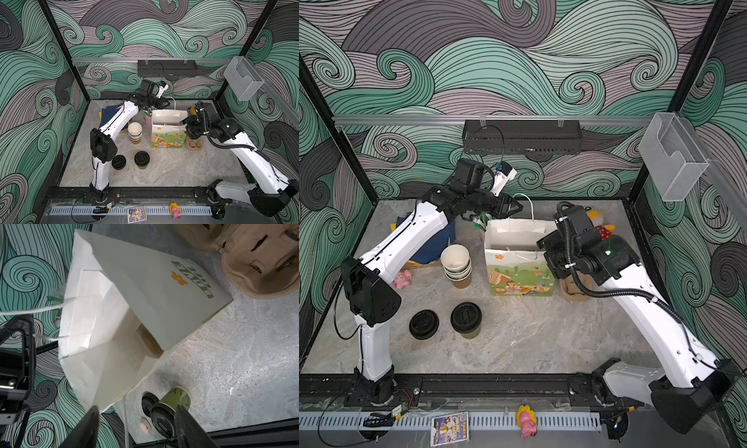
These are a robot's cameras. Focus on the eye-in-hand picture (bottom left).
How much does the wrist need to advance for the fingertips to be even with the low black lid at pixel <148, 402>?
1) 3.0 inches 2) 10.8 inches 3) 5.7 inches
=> 2
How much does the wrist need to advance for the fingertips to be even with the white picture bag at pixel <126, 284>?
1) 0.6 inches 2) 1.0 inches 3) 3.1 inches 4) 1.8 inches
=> 4
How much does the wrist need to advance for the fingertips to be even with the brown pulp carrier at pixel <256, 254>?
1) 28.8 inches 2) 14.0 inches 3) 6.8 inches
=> 3
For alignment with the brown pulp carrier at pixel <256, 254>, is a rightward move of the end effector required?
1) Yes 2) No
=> 1
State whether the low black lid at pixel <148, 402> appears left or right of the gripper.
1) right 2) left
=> 1
